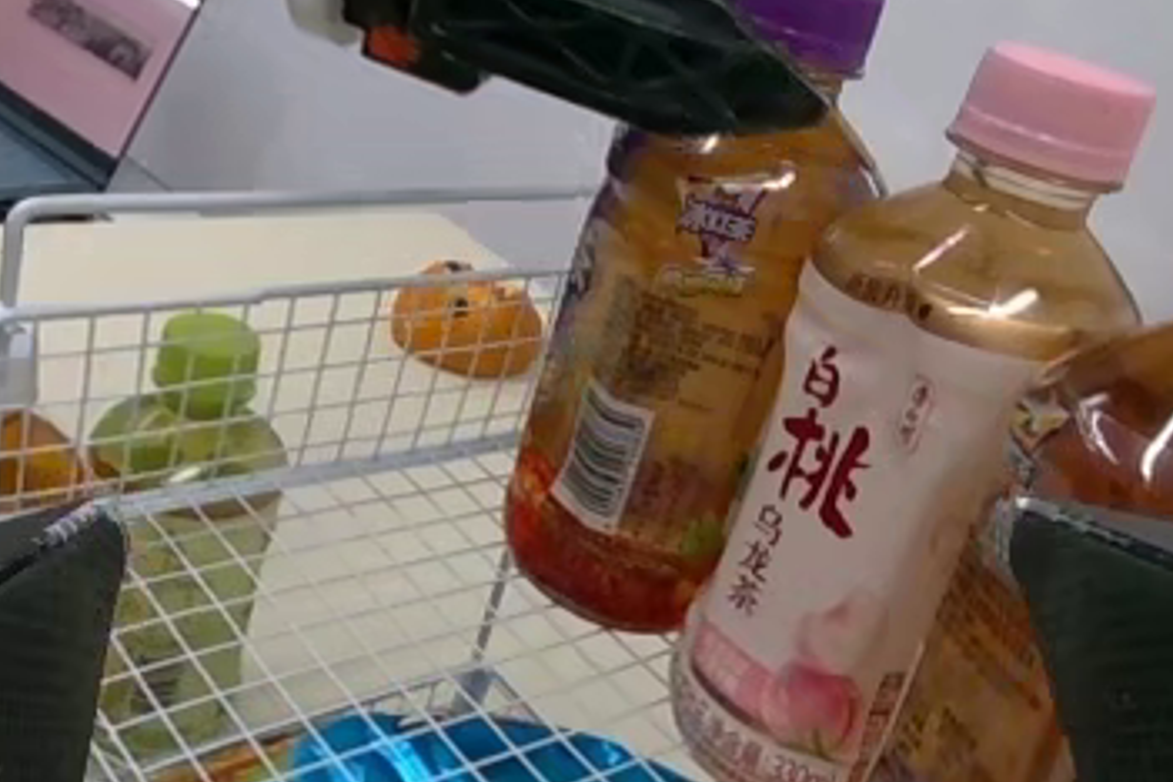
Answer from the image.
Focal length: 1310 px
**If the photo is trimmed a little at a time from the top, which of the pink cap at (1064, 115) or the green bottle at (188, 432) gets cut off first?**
the pink cap

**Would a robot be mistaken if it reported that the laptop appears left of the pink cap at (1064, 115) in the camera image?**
no

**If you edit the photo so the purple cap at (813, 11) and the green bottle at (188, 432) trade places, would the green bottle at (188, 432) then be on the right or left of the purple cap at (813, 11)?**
right

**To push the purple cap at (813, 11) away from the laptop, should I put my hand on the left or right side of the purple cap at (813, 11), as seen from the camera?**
left

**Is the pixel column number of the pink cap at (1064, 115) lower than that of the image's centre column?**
no

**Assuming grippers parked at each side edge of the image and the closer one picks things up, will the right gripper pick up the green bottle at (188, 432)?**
no

